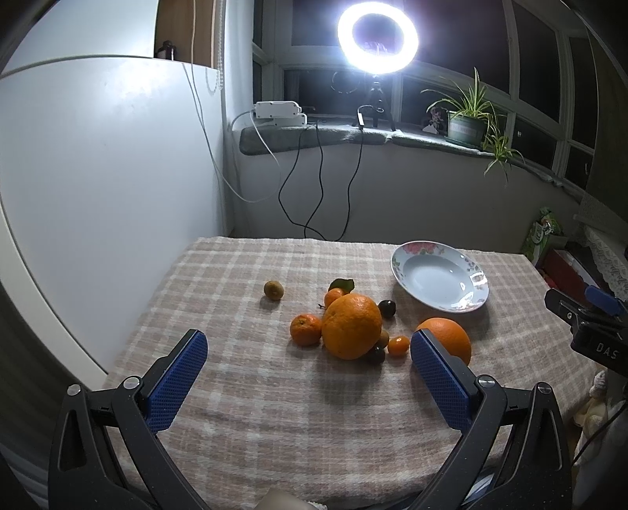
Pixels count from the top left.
* **the table at pixel (x=243, y=396) depth from viewpoint:** 0.22 m
* **sensor-to-pixel (x=131, y=281) distance:** 0.30 m
* **which nearer pixel (x=391, y=81) vs pixel (x=110, y=247):** Pixel (x=110, y=247)
* **far object pixel (x=418, y=409) vs pixel (x=327, y=183):** Pixel (x=327, y=183)
* **pixel (x=362, y=394) depth:** 0.23 m
